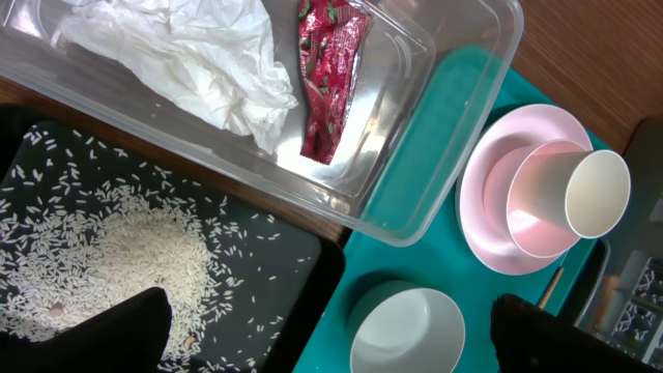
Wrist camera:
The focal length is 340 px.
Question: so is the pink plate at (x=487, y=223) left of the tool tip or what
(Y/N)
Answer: N

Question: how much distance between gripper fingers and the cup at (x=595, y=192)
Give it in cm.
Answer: 31.0

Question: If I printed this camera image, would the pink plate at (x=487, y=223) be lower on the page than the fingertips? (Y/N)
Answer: N

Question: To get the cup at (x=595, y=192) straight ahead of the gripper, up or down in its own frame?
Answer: down

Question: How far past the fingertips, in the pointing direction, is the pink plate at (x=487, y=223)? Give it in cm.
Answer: 24.2

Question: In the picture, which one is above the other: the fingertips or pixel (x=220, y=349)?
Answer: the fingertips

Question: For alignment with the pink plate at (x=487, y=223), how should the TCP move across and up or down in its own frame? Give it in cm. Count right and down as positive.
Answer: 16.8, 12.4

